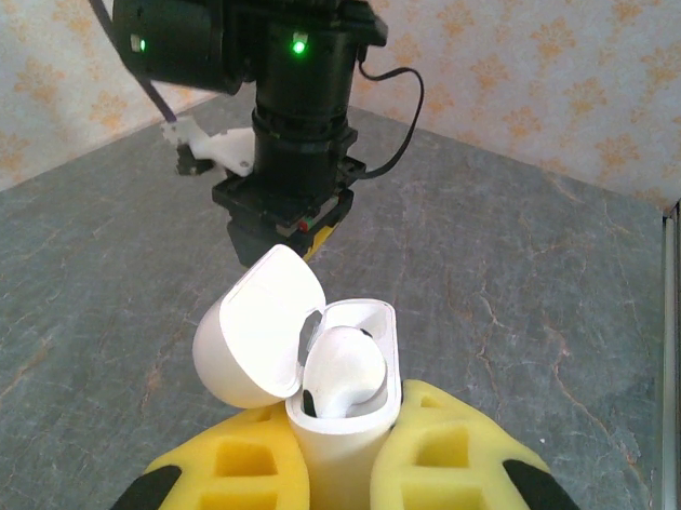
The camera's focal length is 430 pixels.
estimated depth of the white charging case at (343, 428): 7 cm
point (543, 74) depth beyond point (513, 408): 27 cm
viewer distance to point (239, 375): 7 cm
